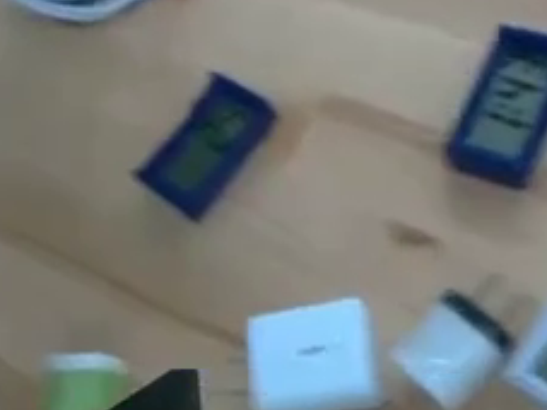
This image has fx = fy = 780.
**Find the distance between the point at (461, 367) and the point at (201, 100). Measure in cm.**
17.4

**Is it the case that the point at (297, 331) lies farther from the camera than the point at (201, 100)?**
No

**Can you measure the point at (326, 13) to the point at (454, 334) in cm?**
17.9

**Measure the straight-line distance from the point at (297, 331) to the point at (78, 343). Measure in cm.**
11.7

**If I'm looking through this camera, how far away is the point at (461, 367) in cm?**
26.4

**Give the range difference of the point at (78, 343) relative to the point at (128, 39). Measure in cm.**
-6.2

